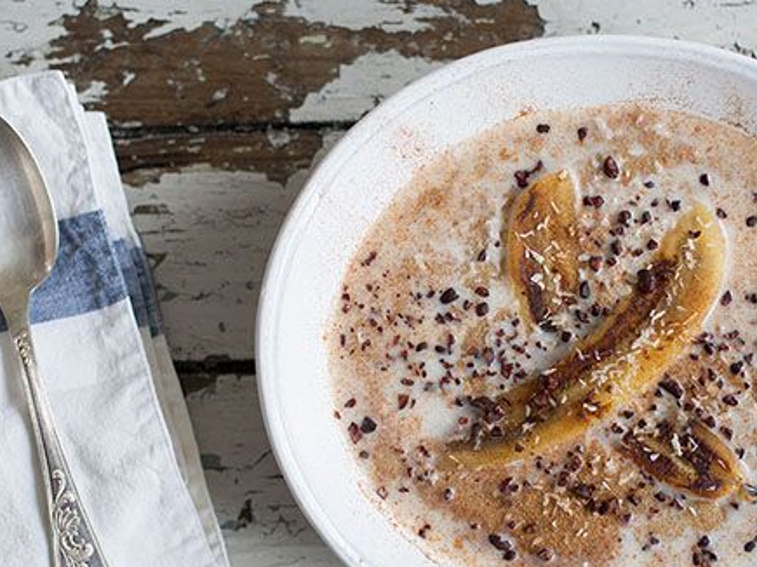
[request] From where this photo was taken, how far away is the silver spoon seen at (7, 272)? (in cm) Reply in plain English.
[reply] The silver spoon seen at (7, 272) appears at a camera distance of 67.3 centimeters.
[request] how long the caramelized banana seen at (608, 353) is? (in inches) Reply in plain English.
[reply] From one end to the other, the caramelized banana seen at (608, 353) is roughly 4.7 inches.
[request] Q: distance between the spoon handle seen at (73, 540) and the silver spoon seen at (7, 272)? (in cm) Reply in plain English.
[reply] The Euclidean distance from the spoon handle seen at (73, 540) to the silver spoon seen at (7, 272) measures 9.6 centimeters.
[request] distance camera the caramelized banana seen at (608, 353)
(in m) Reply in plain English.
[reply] From where the picture was taken, the caramelized banana seen at (608, 353) is about 0.681 meters away.
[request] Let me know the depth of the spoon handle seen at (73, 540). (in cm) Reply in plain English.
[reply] The camera sees the spoon handle seen at (73, 540) at a depth of 67.8 centimeters.
